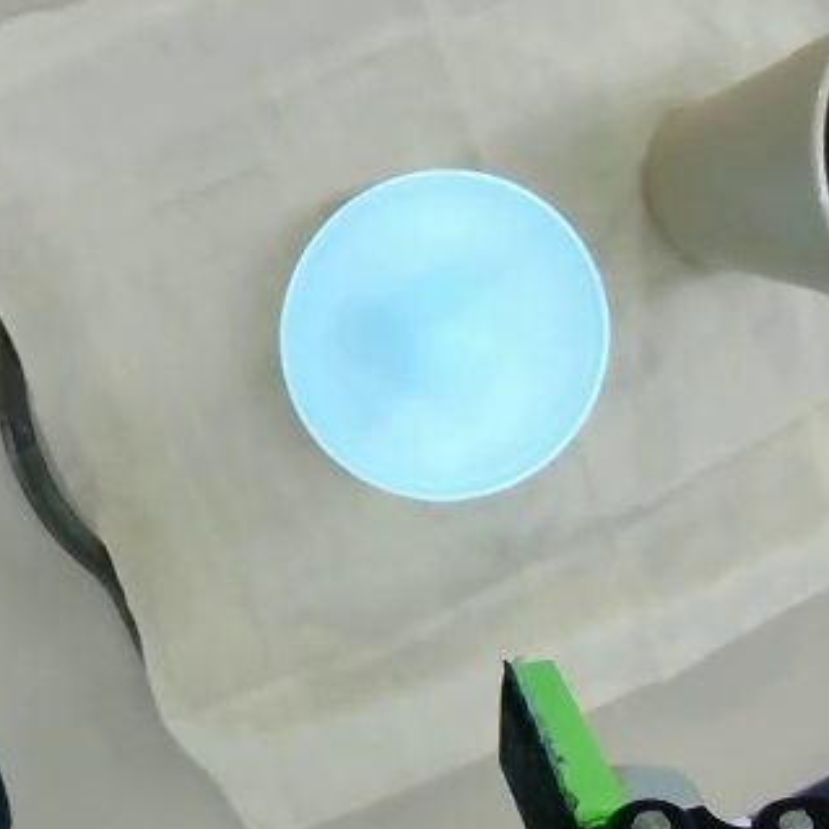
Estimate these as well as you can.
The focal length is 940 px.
<question>need width of the light blue bowl
A rough figure will do. Tell me briefly.</question>
<answer>114 mm</answer>
<question>What's the depth of the light blue bowl in this frame? A rough figure will do. Tell me briefly.</question>
<answer>I'd say 328 mm.</answer>
